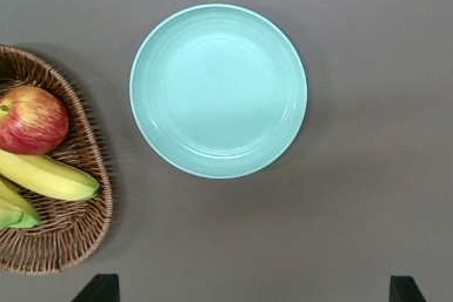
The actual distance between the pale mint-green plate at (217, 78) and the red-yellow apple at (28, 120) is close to 20.0 cm.
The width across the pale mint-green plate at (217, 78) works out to 19.7 cm.
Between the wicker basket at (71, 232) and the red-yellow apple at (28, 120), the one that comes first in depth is the red-yellow apple.
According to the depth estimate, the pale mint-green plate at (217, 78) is 52.6 cm from the camera.
